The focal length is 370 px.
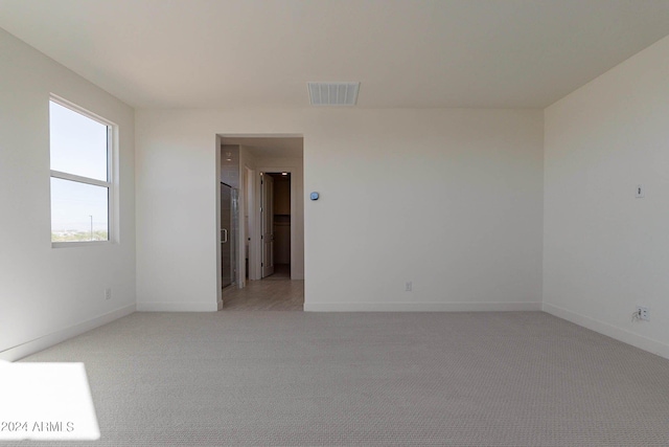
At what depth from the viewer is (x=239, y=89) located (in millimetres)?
4117

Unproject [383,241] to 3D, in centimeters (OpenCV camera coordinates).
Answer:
(63, 23, 484)

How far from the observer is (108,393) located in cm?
242

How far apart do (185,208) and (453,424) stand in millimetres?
4003

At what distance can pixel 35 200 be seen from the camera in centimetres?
323

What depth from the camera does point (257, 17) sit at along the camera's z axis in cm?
272

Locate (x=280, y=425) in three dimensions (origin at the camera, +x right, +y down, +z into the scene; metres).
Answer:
(-0.29, 1.10, 2.04)

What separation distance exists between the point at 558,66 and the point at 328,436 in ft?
12.3

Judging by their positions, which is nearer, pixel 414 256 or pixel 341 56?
pixel 341 56

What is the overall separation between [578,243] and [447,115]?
7.07 feet

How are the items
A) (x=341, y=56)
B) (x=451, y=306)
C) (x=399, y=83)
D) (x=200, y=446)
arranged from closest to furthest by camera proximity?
(x=200, y=446) < (x=341, y=56) < (x=399, y=83) < (x=451, y=306)

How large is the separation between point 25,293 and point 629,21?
5253mm

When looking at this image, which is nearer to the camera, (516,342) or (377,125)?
(516,342)

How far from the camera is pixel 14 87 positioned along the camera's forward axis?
303cm

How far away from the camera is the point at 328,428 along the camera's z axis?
2.00 metres

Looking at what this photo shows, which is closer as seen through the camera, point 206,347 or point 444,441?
point 444,441

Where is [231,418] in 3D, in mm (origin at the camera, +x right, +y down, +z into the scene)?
(-584, 1102, 2111)

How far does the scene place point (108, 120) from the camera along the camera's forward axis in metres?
4.27

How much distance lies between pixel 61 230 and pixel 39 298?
675 millimetres

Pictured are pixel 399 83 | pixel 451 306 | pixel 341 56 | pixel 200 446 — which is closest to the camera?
pixel 200 446

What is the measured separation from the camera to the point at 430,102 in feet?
15.0

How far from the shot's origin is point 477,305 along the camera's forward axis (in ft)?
15.8

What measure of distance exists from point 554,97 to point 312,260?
3.52 m
